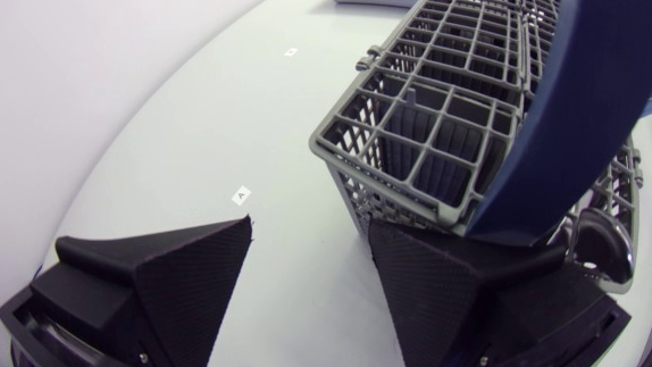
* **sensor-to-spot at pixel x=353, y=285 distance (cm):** 17.9
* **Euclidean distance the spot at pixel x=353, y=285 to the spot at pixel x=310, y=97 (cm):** 20.8
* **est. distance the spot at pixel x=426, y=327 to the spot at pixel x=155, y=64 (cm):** 58.4
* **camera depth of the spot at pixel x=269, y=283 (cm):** 19.4
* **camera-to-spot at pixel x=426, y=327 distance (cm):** 5.9
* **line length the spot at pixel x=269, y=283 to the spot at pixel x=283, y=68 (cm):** 27.5
